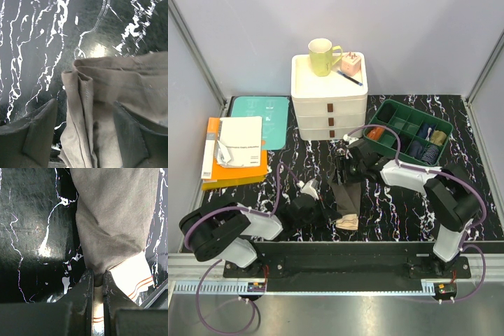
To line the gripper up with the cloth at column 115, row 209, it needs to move 1.1 cm right.
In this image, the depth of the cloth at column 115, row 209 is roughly 13.1 cm.
